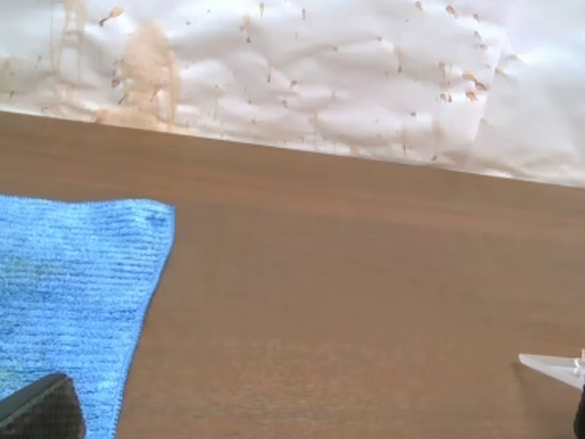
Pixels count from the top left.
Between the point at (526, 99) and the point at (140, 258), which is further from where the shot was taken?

the point at (526, 99)

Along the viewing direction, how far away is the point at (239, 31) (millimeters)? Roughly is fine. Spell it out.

five hundred sixty millimetres

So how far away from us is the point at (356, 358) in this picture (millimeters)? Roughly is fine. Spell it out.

three hundred forty-three millimetres

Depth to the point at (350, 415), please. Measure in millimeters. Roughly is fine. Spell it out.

three hundred three millimetres

